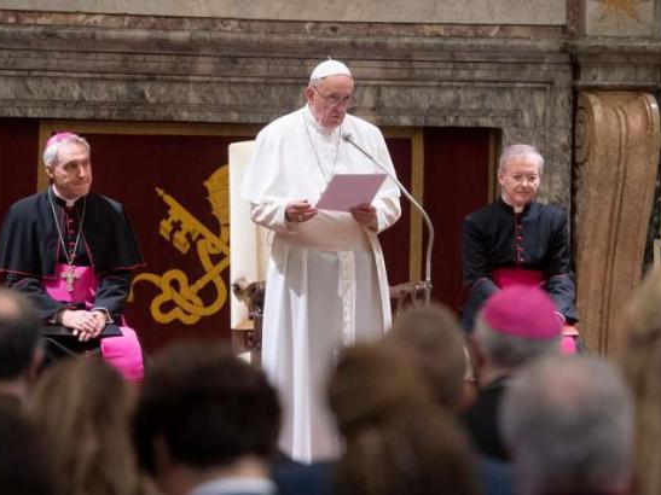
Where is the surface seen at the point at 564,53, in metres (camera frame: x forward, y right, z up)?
(18.83, 1.20, 0.99)

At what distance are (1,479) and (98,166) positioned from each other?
12.5 m

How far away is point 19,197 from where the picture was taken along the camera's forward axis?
18150mm

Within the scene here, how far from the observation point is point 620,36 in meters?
18.8

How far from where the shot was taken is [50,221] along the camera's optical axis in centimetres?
1502

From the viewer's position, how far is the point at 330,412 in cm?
679

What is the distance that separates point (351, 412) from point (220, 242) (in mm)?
11997

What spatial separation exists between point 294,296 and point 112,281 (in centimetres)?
76

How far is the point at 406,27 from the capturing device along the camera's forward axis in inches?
738

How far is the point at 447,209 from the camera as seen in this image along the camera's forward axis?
1892 centimetres

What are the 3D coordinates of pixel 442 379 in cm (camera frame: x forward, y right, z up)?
(798, 24, -29)

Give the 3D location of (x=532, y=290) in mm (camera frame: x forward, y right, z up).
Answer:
(9346, 512, -109)

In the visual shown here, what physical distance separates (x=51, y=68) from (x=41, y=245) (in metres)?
3.14

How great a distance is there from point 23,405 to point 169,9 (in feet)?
34.1

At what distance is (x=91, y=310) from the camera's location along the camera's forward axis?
48.1ft

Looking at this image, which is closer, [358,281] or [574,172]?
[358,281]

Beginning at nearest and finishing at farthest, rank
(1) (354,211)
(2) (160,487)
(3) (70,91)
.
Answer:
(2) (160,487) → (1) (354,211) → (3) (70,91)

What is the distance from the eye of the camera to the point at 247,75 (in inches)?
722

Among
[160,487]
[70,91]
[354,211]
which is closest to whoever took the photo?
[160,487]

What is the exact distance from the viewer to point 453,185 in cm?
1892

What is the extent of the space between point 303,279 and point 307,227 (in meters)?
0.23

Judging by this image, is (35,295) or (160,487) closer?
(160,487)

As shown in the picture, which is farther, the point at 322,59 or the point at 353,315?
the point at 322,59
